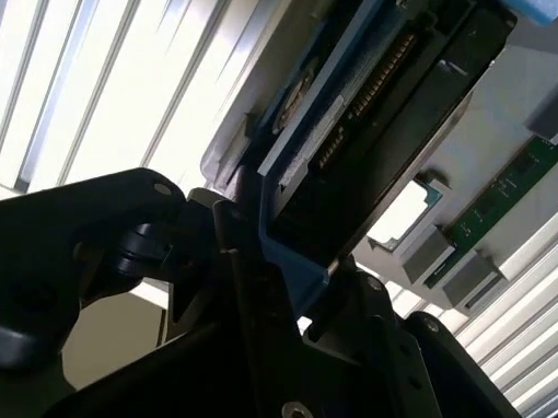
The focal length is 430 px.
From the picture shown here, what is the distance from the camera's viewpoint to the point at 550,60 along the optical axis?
23.4 centimetres

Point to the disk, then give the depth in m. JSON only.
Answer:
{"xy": [376, 106], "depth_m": 0.116}

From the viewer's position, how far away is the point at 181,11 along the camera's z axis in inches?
8.83

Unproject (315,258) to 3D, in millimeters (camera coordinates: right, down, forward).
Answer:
(11, 15, 126)

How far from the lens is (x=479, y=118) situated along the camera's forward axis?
24.7 centimetres

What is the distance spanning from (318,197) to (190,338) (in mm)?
60

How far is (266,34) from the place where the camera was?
23.0 centimetres

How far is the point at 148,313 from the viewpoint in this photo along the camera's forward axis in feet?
1.014

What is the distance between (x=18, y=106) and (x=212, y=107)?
112 millimetres

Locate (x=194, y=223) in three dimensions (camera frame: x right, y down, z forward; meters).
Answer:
(-0.022, 0.004, 0.114)

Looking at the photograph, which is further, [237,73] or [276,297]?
[237,73]

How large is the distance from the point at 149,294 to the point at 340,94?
23.0 centimetres

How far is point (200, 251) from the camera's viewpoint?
0.353 feet

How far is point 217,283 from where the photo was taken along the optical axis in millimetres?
93

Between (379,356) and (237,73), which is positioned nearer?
(379,356)

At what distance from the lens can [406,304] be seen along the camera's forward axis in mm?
314

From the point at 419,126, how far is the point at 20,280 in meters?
0.099

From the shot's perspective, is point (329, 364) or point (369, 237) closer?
point (329, 364)
